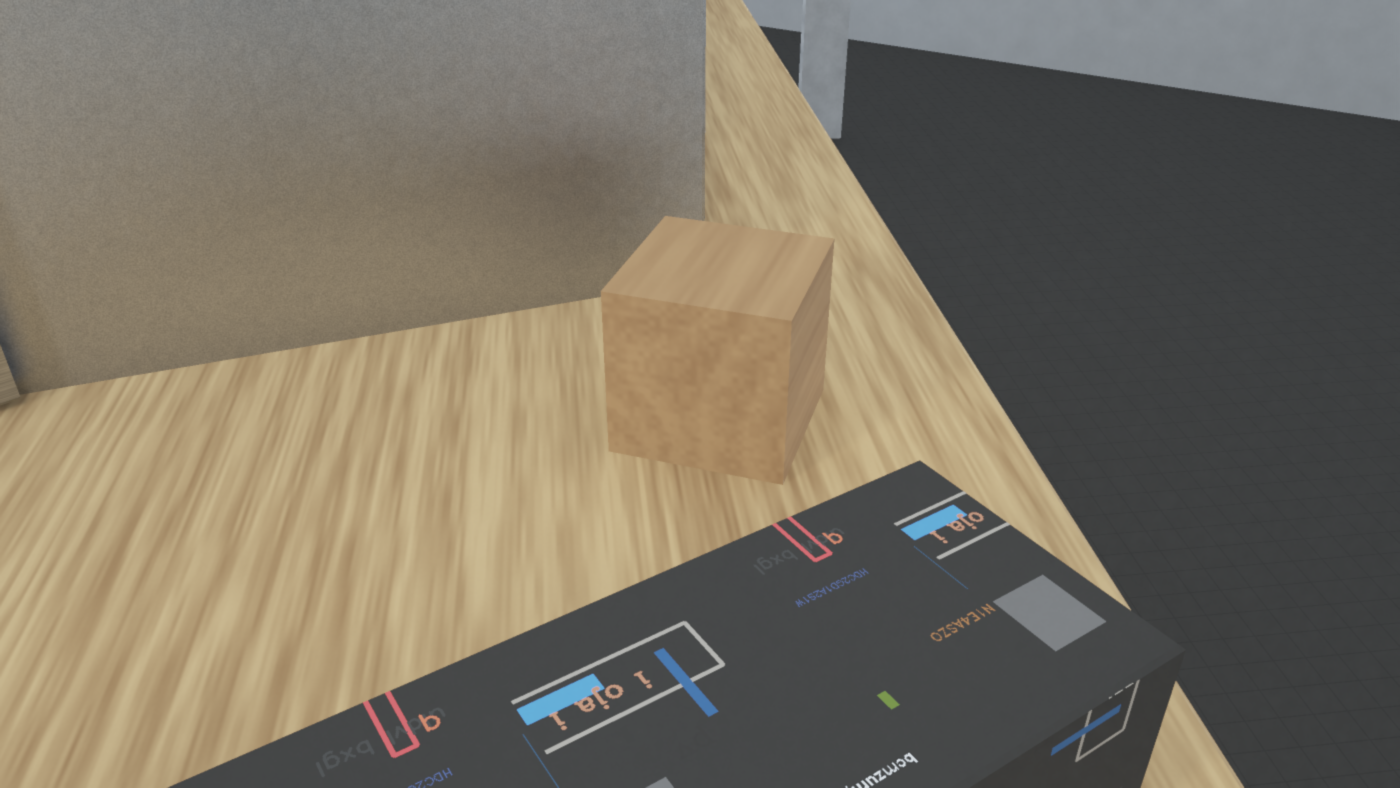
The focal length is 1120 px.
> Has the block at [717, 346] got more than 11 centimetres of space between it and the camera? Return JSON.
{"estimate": true}
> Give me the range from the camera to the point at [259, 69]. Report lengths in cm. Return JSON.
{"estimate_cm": 25.6}
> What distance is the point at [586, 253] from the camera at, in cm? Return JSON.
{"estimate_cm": 30.9}
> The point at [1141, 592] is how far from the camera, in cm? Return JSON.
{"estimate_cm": 140.4}
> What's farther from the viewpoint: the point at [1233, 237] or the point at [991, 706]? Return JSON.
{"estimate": "point at [1233, 237]"}
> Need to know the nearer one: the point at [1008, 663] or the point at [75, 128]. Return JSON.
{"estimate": "point at [1008, 663]"}
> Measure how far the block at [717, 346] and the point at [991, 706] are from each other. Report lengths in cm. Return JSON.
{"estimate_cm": 10.8}
